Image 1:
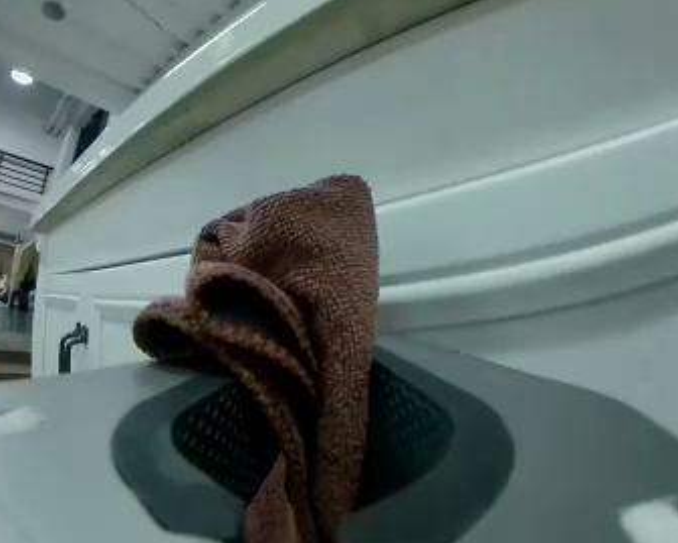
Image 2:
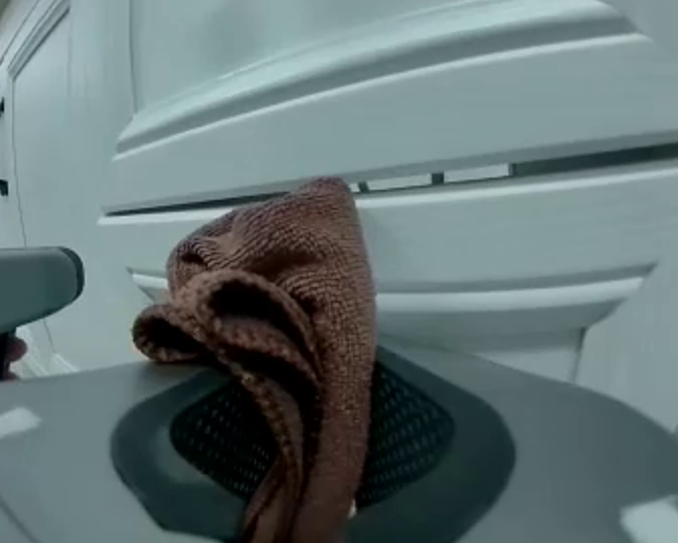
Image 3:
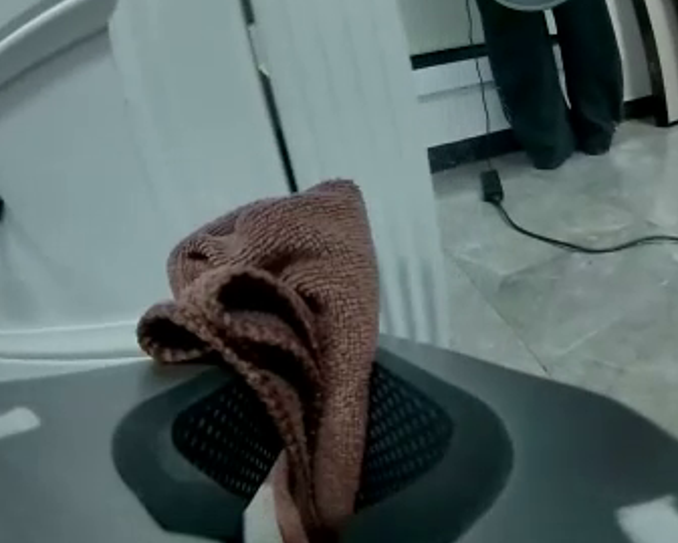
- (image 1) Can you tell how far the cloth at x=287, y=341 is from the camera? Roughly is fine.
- Approximately 9 centimetres.
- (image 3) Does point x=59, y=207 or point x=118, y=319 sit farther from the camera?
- Point x=118, y=319 is the farther one.
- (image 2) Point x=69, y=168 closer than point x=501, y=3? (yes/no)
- No.
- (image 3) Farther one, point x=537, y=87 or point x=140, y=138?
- Farther: point x=537, y=87
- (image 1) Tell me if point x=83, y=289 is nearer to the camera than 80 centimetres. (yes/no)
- Yes.
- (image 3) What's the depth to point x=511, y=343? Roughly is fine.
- 39 centimetres or so.
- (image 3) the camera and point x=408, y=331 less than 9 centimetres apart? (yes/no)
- No.
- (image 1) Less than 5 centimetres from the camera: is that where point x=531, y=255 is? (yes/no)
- No.
